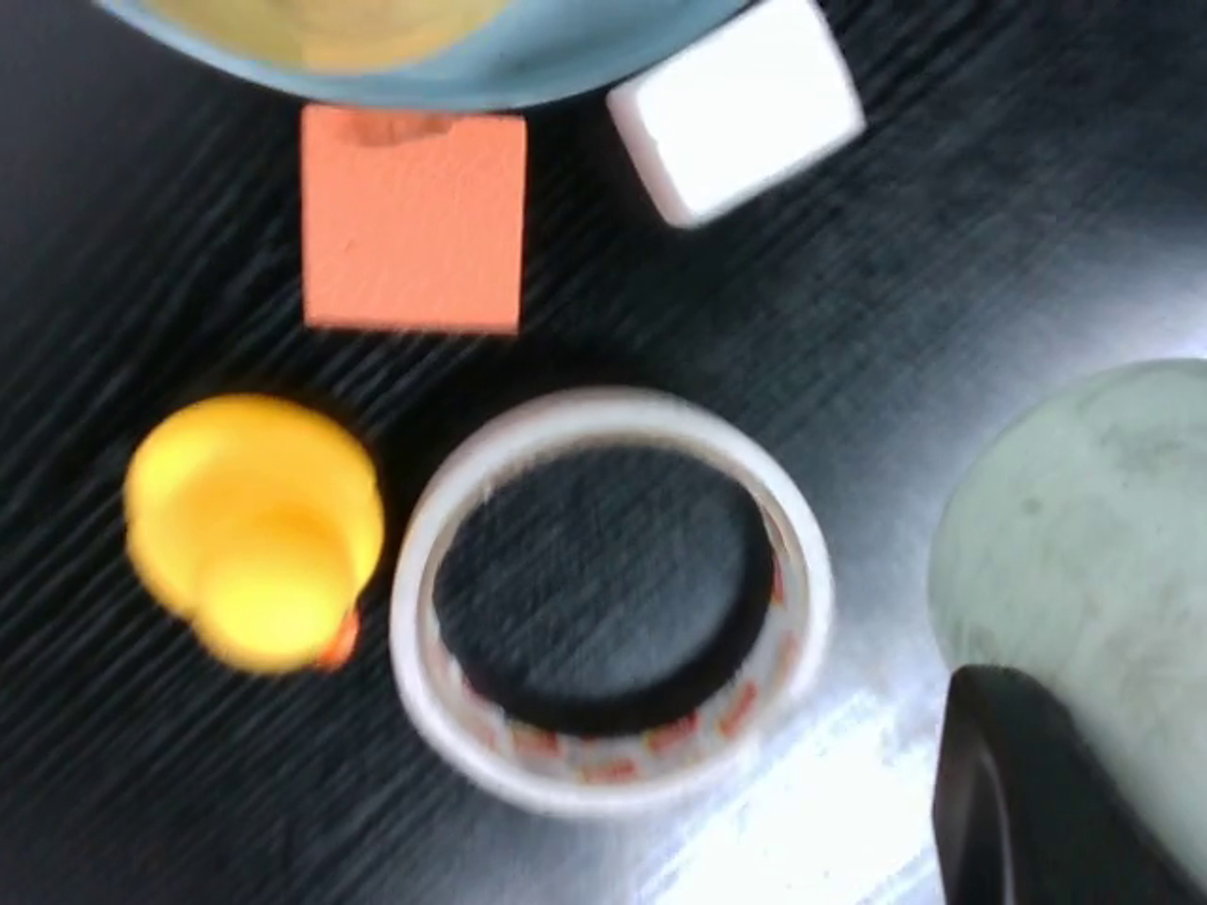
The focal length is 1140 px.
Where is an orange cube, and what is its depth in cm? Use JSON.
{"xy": [413, 217], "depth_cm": 22.0}
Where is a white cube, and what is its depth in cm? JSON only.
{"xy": [740, 104], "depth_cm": 22.7}
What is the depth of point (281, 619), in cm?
21.0
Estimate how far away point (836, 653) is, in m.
0.277
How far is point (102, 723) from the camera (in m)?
0.253
